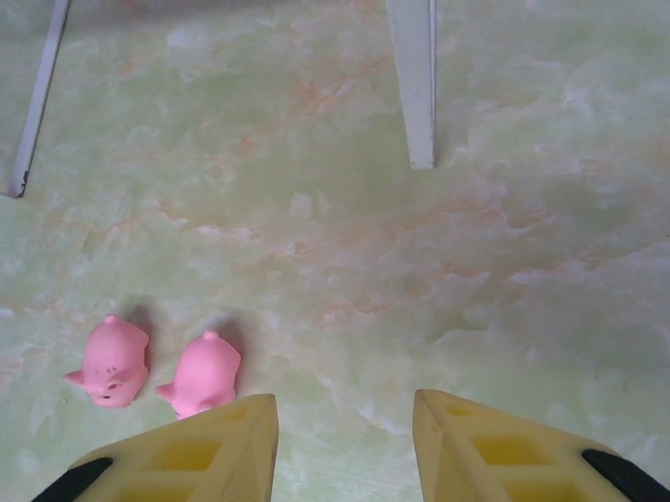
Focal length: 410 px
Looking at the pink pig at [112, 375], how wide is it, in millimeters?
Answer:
36
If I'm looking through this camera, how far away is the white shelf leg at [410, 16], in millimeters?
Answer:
117
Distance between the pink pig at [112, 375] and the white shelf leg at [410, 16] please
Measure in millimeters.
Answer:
213
